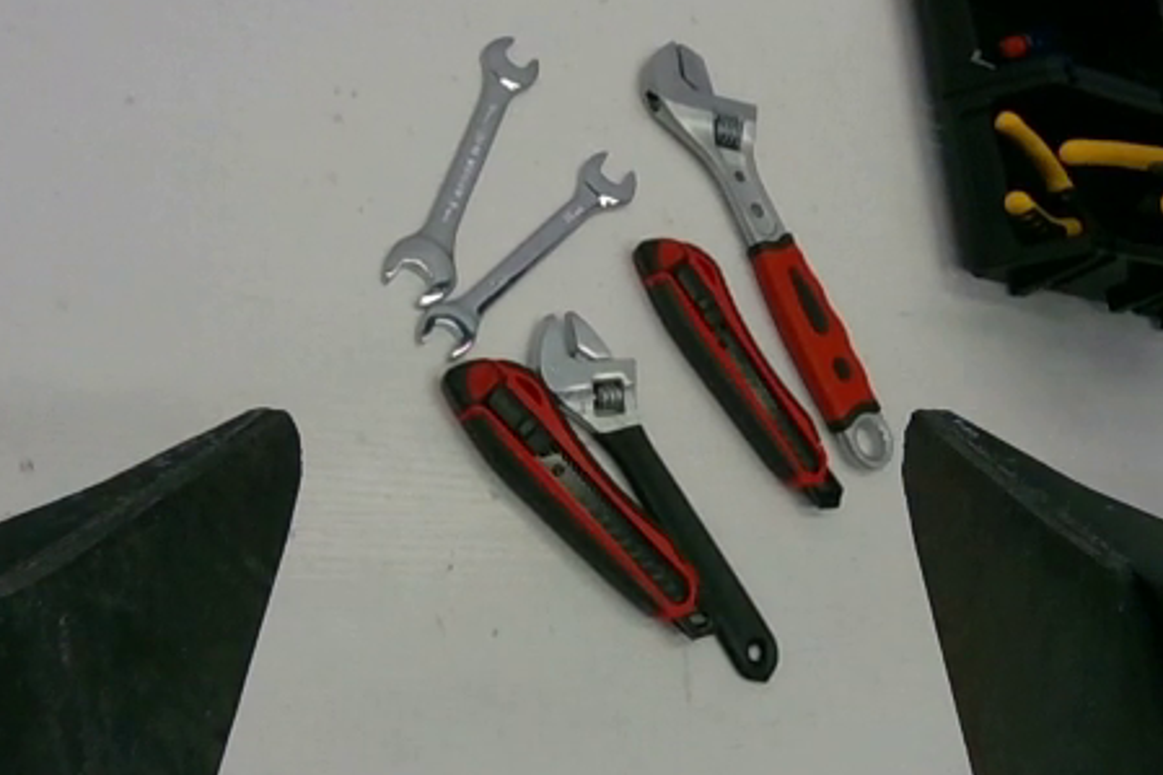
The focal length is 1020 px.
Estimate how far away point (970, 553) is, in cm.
12.2
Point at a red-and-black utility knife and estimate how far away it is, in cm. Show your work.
Position in the image: (687, 286)
Endpoints: (657, 240), (818, 506)
Span in pixels = sqrt((818 - 657)**2 + (506 - 240)**2) = 311 px
Actual span ~ 15.3 cm
Depth = focal length * actual span / span in pixels = 1020 * 15.3 / 311 = 50.2 cm
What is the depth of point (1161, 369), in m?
0.69
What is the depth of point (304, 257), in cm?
42.4
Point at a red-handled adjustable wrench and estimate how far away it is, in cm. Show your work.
Position in the image: (711, 123)
Endpoints: (666, 45), (892, 447)
Span in pixels = sqrt((892 - 666)**2 + (447 - 45)**2) = 461 px
Actual span ~ 24.8 cm
Depth = focal length * actual span / span in pixels = 1020 * 24.8 / 461 = 54.9 cm
